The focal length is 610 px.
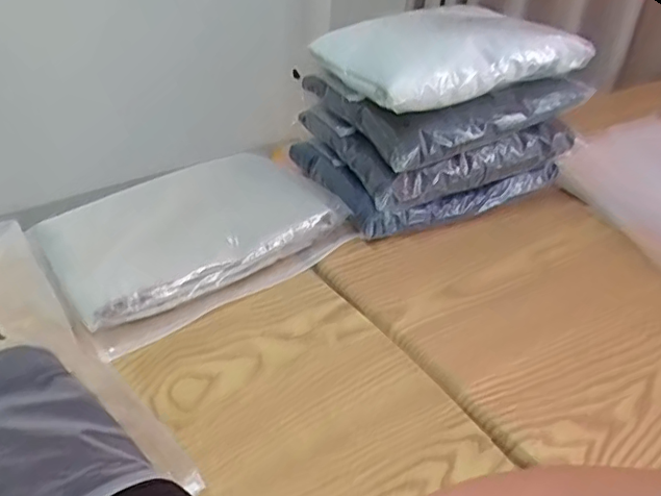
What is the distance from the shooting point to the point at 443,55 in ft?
2.144

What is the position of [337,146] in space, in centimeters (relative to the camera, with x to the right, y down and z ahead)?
(0.9, -12.8, 77.0)

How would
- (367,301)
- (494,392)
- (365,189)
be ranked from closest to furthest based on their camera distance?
(494,392)
(367,301)
(365,189)

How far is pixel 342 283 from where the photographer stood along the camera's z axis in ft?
2.237

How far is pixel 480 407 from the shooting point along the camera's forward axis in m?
0.543

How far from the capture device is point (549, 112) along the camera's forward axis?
2.416ft

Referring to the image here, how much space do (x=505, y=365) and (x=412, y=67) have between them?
318 mm

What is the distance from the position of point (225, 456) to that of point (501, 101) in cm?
49.1

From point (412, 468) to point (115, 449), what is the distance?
0.740 ft

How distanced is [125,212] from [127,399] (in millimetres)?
236

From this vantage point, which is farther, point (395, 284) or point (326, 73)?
point (326, 73)

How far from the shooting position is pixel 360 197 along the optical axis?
2.423 feet

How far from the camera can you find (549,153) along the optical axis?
799 mm

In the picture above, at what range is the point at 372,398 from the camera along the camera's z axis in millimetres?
541

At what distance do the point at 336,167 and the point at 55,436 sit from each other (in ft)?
1.579

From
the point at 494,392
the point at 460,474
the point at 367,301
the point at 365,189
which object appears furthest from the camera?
the point at 365,189

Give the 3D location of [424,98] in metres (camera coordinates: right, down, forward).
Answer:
(0.101, -0.161, 0.660)

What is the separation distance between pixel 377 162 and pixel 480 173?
0.132 meters

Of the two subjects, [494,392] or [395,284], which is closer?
[494,392]

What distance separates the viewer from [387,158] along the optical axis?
0.684 meters

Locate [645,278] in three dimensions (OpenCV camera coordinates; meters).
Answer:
(0.353, 0.034, 0.691)

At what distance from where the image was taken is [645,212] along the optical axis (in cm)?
87.5

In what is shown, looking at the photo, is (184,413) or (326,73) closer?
(184,413)
